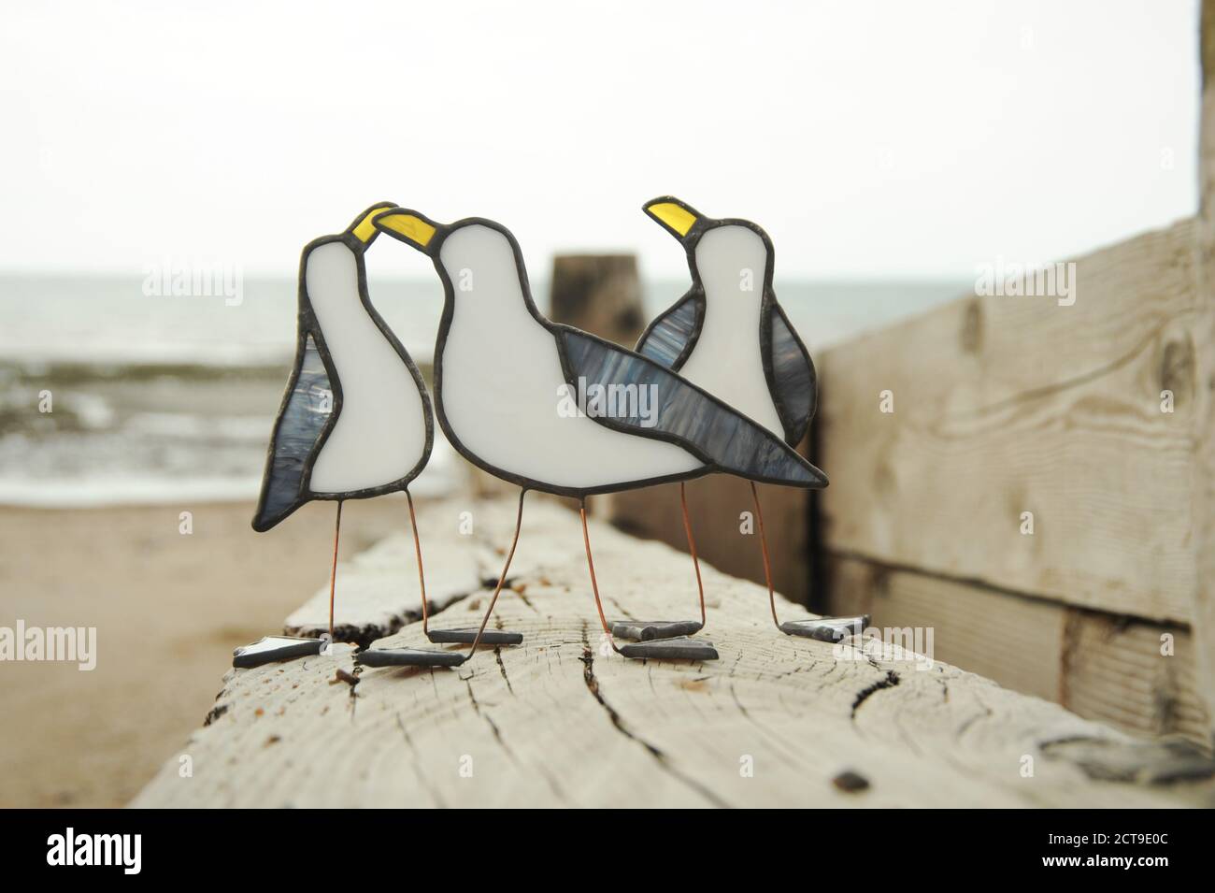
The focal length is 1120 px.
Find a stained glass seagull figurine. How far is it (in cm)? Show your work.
Position in the image: (535, 386)
Opposite edges: (375, 223), (713, 649)
Apparent size = sqrt((713 - 375)^2 + (649 - 223)^2) = 544 px
Physical size ≈ 16.5 cm
Depth = focal length * physical size / apparent size = 1120 * 16.5 / 544 = 34.0 cm
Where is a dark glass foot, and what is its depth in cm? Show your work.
Position in the image: (408, 657)
Opposite edges: (355, 656), (466, 658)
Apparent size = sqrt((466 - 355)^2 + (658 - 656)^2) = 111 px
Physical size ≈ 3.2 cm
Depth = focal length * physical size / apparent size = 1120 * 3.2 / 111 = 32.3 cm
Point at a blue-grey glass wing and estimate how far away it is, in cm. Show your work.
Position in the image: (680, 413)
Opposite edges: (554, 331), (824, 486)
Apparent size = sqrt((824 - 554)^2 + (486 - 331)^2) = 311 px
Physical size ≈ 9.4 cm
Depth = focal length * physical size / apparent size = 1120 * 9.4 / 311 = 33.9 cm
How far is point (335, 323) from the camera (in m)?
0.35
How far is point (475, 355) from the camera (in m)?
0.34
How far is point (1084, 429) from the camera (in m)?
0.39
